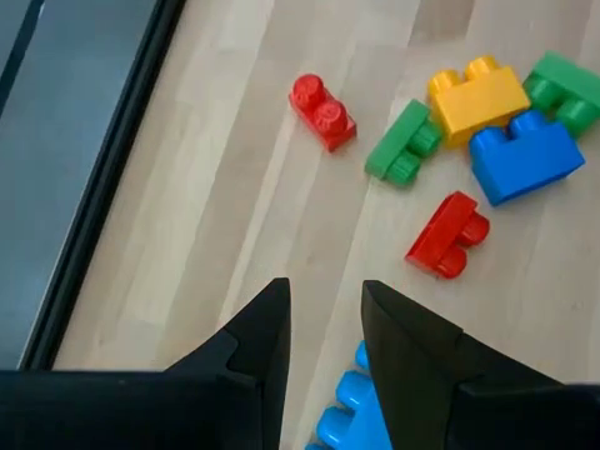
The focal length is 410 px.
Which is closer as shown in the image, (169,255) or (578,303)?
(578,303)

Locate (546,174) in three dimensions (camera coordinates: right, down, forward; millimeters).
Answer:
(184, -38, 311)

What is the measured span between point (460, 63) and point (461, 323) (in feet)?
0.750

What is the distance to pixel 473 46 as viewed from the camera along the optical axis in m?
0.373

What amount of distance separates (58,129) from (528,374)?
66.93 inches

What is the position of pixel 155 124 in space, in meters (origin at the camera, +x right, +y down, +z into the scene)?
(-0.148, -0.103, 0.407)

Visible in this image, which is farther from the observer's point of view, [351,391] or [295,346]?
[295,346]

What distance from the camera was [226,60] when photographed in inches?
16.10

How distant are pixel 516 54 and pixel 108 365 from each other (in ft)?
1.524

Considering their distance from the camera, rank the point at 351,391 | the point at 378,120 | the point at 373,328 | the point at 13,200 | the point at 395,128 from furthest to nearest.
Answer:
the point at 13,200
the point at 378,120
the point at 395,128
the point at 351,391
the point at 373,328

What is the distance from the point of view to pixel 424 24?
384 mm

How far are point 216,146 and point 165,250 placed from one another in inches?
4.39

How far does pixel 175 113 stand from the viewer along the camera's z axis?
0.406 m

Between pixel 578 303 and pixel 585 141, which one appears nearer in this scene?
pixel 578 303

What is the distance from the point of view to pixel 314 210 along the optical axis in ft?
1.197

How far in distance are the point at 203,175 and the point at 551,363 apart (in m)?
0.331

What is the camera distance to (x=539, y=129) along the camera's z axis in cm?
31.9

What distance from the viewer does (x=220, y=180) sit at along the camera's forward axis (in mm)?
384

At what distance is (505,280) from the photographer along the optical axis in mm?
330

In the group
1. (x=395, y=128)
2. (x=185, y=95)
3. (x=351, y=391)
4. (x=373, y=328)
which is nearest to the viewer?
(x=373, y=328)

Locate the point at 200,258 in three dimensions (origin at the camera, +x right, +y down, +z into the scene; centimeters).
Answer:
(-9.3, 3.1, 37.2)

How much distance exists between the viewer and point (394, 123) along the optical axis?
37.0 centimetres

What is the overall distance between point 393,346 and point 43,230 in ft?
5.213
